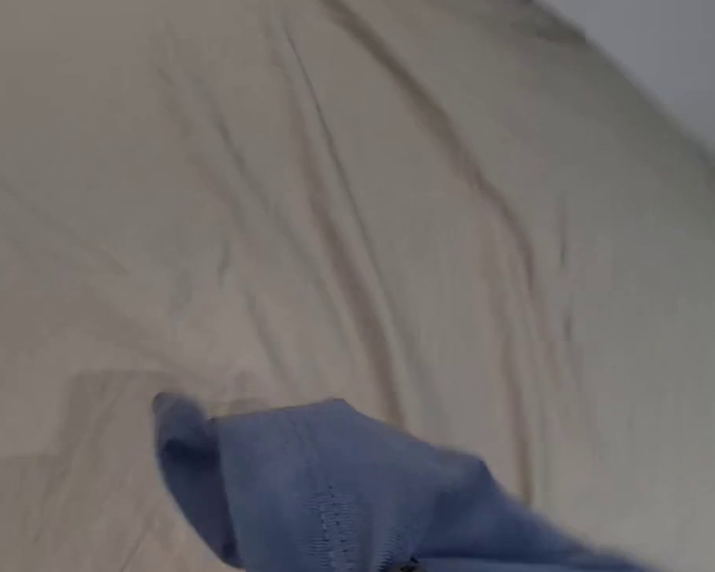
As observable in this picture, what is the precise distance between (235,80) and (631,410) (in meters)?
0.393

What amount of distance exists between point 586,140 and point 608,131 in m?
0.117

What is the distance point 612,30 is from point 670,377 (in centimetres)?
110.5

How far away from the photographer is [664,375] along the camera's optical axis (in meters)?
0.332

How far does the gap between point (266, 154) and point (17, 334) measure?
0.185 metres

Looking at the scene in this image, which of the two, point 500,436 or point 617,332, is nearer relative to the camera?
point 500,436

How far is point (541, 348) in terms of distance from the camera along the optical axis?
0.937 ft

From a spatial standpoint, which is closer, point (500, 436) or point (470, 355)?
point (500, 436)

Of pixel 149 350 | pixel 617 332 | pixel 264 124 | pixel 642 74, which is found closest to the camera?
pixel 149 350

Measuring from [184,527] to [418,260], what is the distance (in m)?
0.204

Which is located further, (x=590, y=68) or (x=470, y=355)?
(x=590, y=68)

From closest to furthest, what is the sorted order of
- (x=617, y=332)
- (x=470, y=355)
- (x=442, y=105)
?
(x=470, y=355)
(x=617, y=332)
(x=442, y=105)

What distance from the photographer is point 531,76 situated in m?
0.585

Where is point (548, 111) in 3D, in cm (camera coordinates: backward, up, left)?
(-53.1, 23.4, -24.6)

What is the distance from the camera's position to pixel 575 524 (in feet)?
0.724

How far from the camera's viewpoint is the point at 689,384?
13.55 inches

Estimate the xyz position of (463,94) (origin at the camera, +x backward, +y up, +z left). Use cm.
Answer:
(-44.9, 20.8, -11.1)

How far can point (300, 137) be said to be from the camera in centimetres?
30.7

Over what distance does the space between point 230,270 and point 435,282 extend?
0.413ft

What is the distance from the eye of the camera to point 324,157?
0.304 metres

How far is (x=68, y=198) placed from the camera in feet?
0.710

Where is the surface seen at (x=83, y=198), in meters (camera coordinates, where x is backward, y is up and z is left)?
(-0.220, 0.053, 0.152)

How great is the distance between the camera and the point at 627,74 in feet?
3.236
